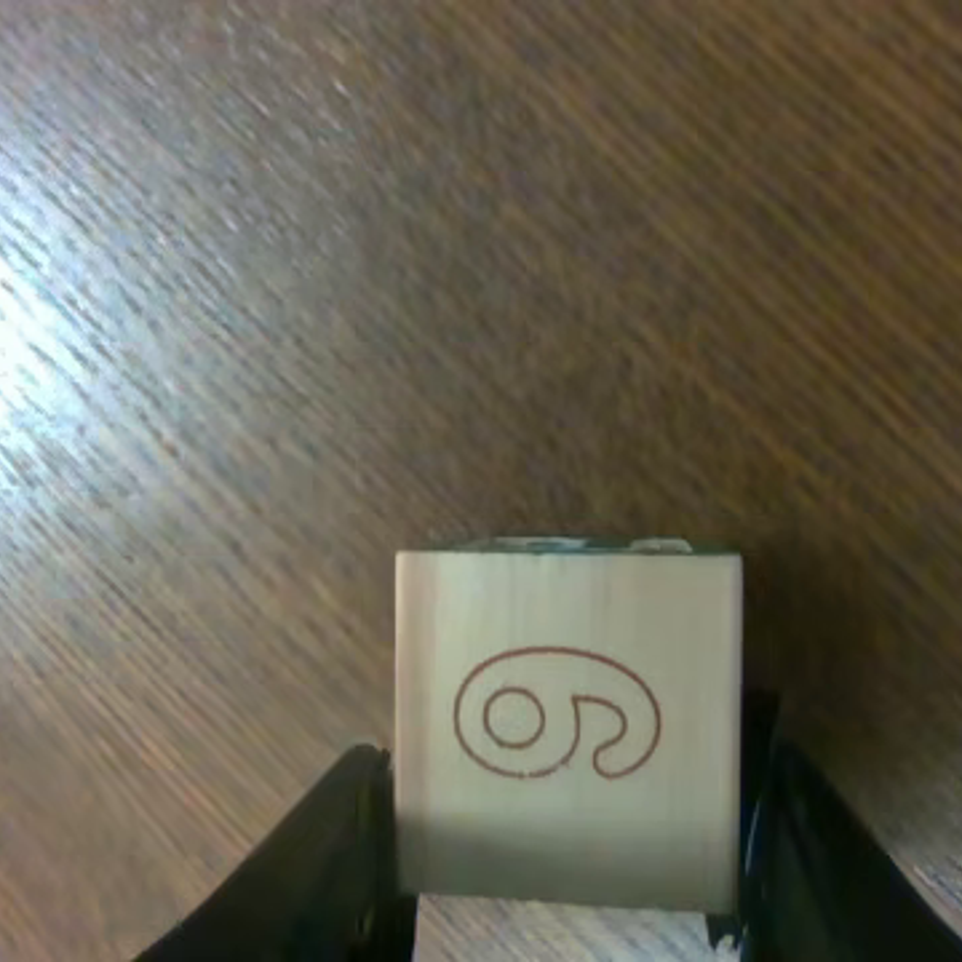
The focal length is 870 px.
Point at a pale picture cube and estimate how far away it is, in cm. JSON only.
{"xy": [565, 637], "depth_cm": 7.6}
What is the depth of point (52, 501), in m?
0.120
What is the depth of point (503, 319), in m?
0.108
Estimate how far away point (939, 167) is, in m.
0.098
